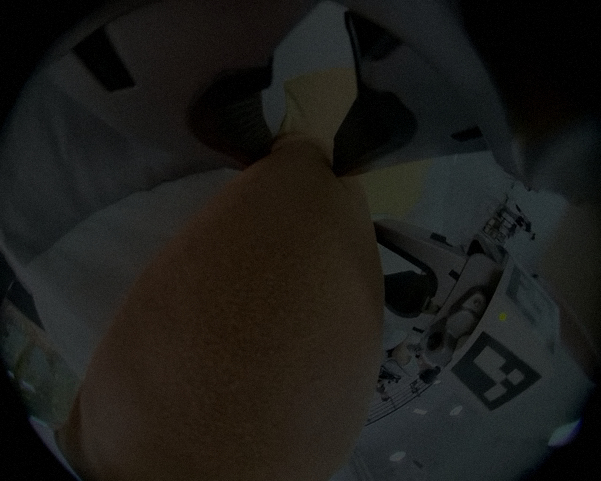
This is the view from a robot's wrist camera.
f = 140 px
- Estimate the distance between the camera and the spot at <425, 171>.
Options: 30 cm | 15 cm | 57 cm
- 30 cm
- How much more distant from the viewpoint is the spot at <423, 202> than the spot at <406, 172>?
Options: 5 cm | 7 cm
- 7 cm
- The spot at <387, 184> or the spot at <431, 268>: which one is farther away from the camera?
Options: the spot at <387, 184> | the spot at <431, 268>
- the spot at <387, 184>
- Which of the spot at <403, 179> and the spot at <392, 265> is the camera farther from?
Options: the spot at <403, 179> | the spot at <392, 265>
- the spot at <392, 265>
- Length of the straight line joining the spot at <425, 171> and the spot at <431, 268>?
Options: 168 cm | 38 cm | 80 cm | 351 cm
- 38 cm
